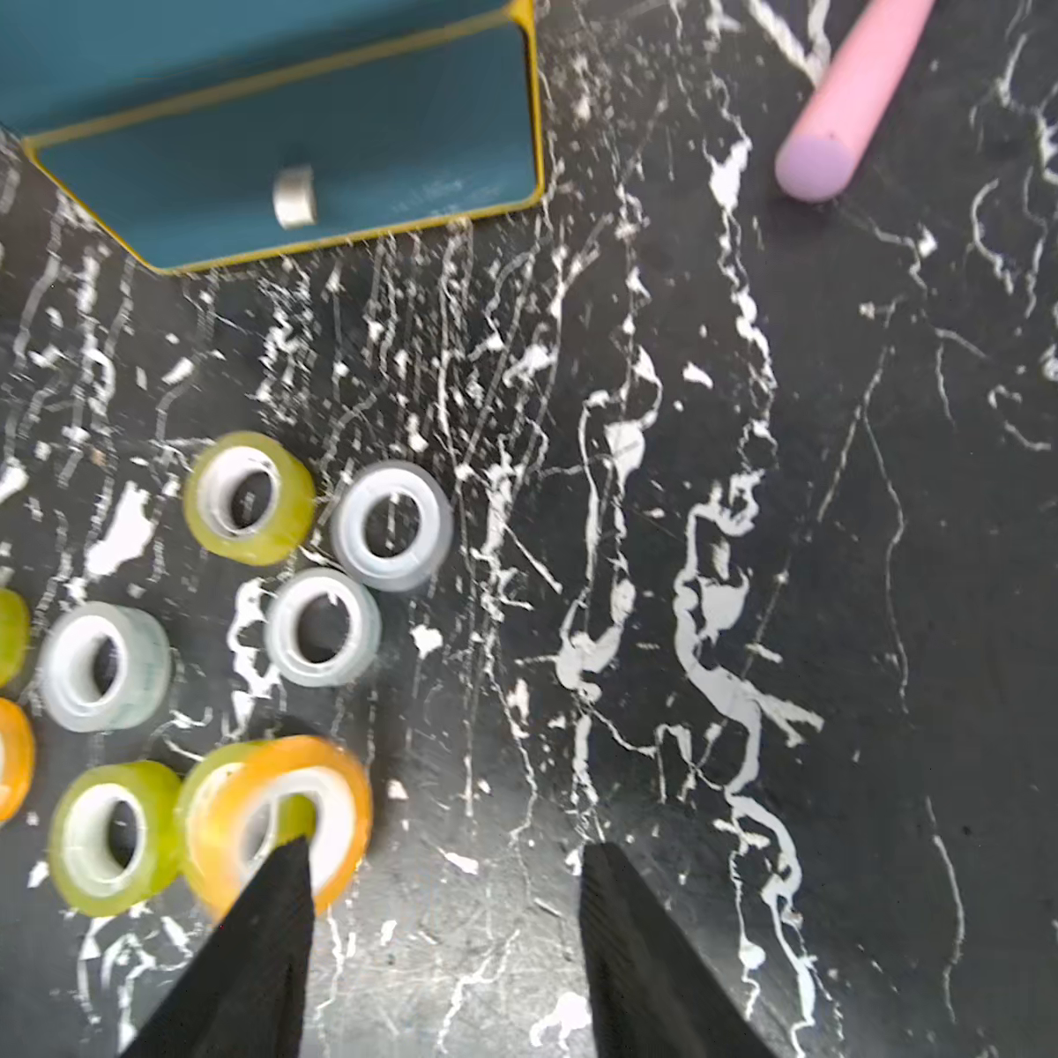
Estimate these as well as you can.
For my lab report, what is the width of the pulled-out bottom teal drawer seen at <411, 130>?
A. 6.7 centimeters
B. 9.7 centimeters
A
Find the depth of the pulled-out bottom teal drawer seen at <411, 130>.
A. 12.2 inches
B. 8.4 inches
B
